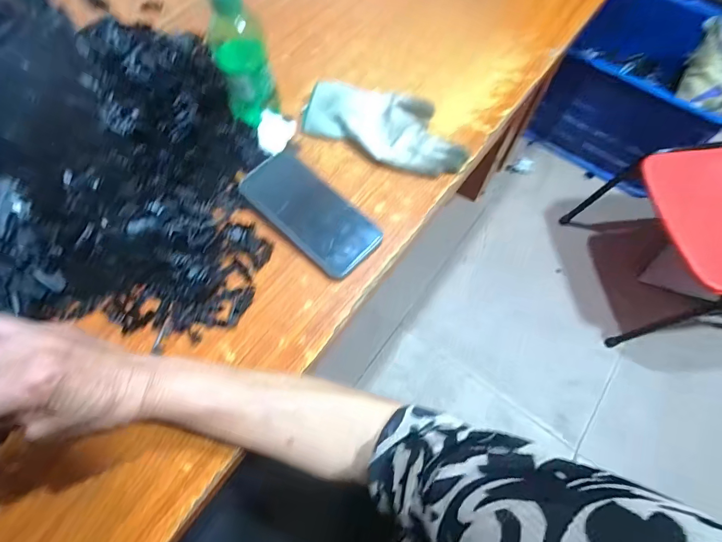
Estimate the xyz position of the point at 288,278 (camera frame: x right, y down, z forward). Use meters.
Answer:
(-0.079, 0.008, 0.414)

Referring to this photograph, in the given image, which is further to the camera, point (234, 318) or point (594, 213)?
point (594, 213)

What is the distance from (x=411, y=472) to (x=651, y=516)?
0.141m

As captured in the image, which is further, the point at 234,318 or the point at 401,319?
the point at 401,319

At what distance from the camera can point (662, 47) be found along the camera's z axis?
3.929ft

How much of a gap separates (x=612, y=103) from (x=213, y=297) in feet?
4.106

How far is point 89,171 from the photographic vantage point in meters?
0.409

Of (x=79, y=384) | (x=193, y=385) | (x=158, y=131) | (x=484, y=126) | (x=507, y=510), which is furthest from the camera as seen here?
(x=484, y=126)

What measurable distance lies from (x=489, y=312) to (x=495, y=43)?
702 mm

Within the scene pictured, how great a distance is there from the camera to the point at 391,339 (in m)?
0.996

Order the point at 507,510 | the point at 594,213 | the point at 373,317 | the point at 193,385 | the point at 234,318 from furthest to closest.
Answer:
the point at 594,213 → the point at 373,317 → the point at 234,318 → the point at 193,385 → the point at 507,510

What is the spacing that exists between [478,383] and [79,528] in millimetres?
895

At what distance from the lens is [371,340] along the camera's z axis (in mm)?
992

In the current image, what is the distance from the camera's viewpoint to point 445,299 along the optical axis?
3.510ft

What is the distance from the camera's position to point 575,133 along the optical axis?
1.203 meters

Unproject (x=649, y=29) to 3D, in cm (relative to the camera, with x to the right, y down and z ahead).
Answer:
(91.1, -76.2, 121.0)

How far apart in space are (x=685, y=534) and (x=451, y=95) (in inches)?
20.69

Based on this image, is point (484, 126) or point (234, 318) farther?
point (484, 126)

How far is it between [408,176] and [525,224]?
2.846 feet

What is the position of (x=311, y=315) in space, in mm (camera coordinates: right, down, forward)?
(-51, 46, 395)

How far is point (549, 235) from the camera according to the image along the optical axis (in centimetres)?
118.6

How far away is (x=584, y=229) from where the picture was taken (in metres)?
1.173

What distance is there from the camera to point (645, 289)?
1.077m
